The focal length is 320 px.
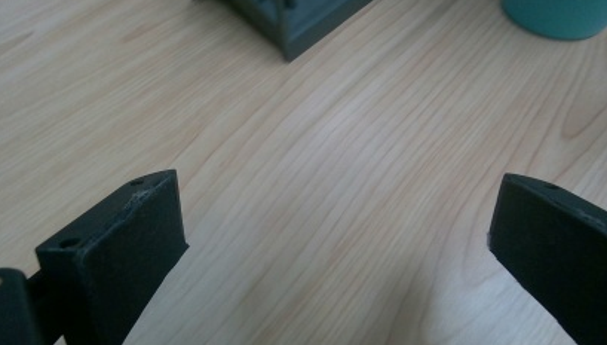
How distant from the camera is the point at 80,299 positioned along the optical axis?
57 millimetres

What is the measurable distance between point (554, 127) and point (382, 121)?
8.2cm

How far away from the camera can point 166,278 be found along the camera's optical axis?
0.425 feet

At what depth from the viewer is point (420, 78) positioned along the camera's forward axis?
17.3 centimetres

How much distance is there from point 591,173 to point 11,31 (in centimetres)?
34.1

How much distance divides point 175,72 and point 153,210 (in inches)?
5.33

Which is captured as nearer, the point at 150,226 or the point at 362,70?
the point at 150,226

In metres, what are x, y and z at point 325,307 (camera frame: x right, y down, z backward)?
(0.008, 0.051, -0.122)

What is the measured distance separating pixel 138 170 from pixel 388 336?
0.131m

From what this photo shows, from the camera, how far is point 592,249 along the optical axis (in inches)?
2.45

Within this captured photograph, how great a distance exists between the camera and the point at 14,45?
206 millimetres

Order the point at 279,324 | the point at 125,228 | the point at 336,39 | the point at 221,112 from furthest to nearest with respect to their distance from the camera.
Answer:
1. the point at 336,39
2. the point at 221,112
3. the point at 279,324
4. the point at 125,228

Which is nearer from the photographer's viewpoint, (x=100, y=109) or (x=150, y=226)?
(x=150, y=226)

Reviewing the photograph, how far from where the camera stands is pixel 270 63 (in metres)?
0.185

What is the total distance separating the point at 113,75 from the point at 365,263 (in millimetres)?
175

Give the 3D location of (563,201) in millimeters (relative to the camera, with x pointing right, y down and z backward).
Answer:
(57, 6, -69)

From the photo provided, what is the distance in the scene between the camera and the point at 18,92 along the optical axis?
0.605 ft

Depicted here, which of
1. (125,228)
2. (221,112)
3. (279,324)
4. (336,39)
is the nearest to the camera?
(125,228)

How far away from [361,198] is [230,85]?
95 millimetres

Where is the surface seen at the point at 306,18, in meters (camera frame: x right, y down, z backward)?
(0.002, -0.085, -0.179)

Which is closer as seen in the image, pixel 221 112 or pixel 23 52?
pixel 221 112

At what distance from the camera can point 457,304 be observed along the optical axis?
119mm

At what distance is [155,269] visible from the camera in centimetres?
7.5
